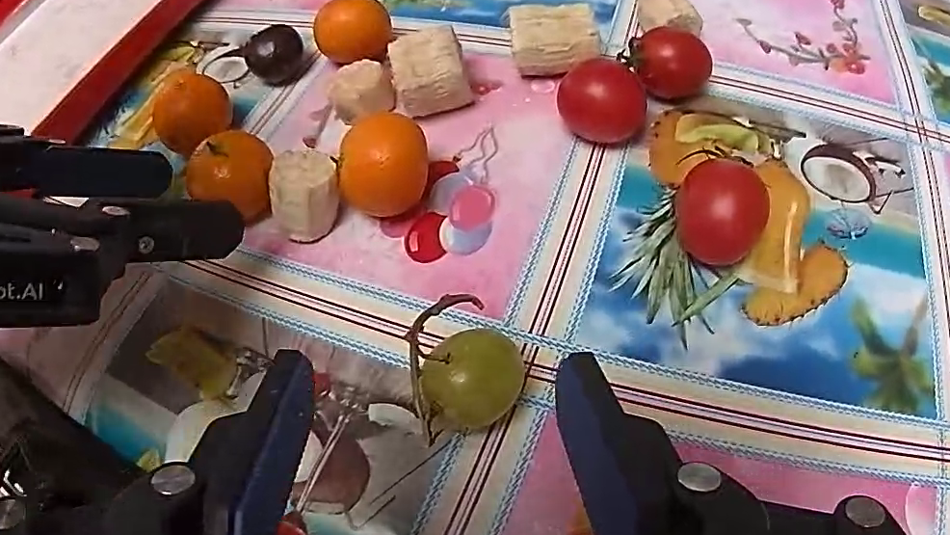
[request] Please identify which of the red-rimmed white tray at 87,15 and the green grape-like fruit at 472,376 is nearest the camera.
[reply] The green grape-like fruit.
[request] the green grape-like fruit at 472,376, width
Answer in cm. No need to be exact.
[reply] ~3 centimetres.
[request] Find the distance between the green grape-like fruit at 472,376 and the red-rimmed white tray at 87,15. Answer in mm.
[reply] ~384 millimetres.
